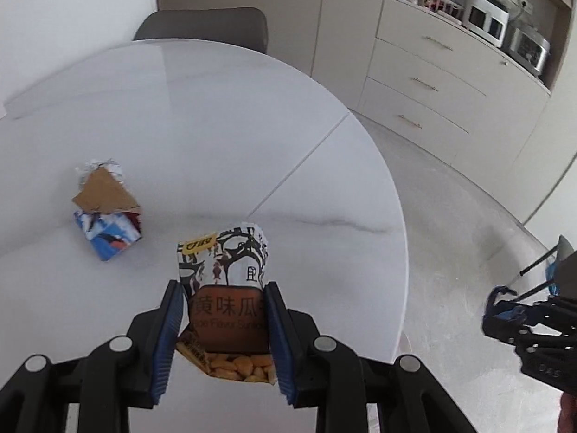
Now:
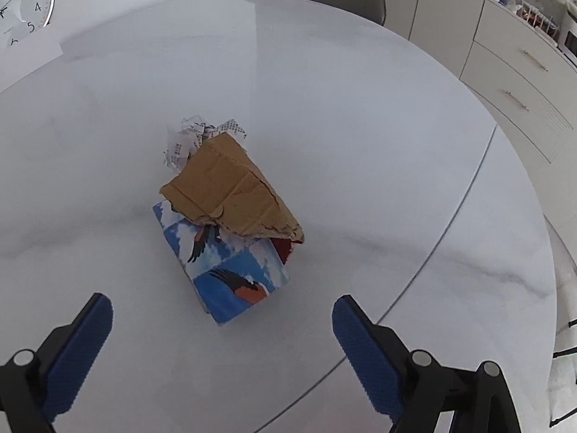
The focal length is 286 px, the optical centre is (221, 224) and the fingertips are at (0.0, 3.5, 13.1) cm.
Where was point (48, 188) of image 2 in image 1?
[11, 214]
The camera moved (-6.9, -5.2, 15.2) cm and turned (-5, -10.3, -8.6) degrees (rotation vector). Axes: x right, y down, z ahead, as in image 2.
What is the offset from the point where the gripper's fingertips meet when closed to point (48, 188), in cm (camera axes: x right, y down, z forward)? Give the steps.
In image 1: (11, 214)
Lens distortion: too large to triangulate
Estimated depth ≈ 25.2 cm
Right of the camera ≈ -17.8 cm
Down from the camera ≈ -3.7 cm
From the fingertips = (right, down, depth) - fingertips = (-17.8, -3.7, 25.2) - (0.0, 3.5, 13.1) = (-17.8, -7.2, 12.1) cm
Would closing now pinch that exact spot? no
